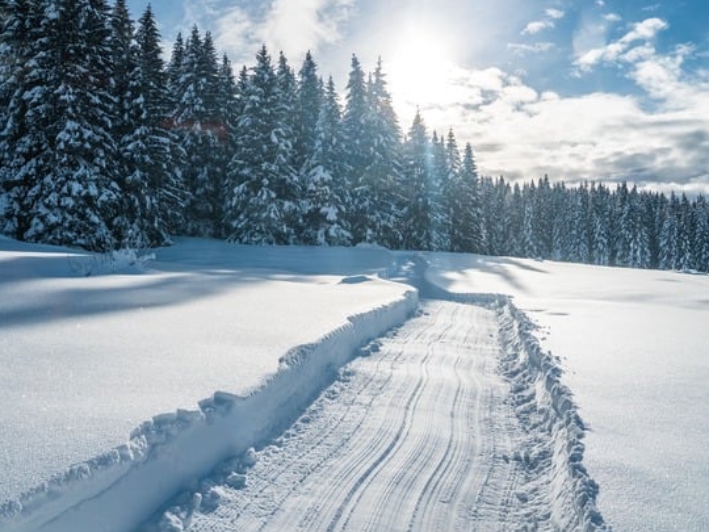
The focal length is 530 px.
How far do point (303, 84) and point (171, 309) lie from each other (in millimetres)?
34795

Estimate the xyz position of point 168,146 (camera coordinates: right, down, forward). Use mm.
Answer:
(-10653, -6846, 29506)

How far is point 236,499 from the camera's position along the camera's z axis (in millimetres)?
4070

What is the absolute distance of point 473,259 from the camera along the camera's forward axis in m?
33.1

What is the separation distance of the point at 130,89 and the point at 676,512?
2958 centimetres

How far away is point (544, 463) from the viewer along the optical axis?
16.4ft

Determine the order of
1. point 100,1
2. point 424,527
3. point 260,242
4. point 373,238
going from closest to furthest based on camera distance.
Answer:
point 424,527
point 100,1
point 260,242
point 373,238

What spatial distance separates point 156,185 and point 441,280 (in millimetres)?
16928

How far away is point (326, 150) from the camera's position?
36.8 meters

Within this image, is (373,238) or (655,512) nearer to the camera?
(655,512)

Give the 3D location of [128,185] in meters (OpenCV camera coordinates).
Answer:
(-11.49, -4.06, 26.00)

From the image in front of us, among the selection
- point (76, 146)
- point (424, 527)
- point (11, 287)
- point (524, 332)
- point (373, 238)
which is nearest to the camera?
point (424, 527)

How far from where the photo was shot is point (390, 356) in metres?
8.84

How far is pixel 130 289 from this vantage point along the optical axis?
9898mm

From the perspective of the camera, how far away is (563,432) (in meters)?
5.22

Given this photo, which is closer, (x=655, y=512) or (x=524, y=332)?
(x=655, y=512)

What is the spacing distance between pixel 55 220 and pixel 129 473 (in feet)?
70.2

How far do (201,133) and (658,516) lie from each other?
35018mm

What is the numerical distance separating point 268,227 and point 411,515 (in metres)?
29.9

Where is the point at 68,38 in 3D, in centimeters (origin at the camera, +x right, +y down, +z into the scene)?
(-1261, -1003, 2241)

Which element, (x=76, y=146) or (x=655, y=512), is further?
(x=76, y=146)

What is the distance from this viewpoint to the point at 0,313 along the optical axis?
259 inches

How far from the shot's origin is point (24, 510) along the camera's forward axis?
2.70 m
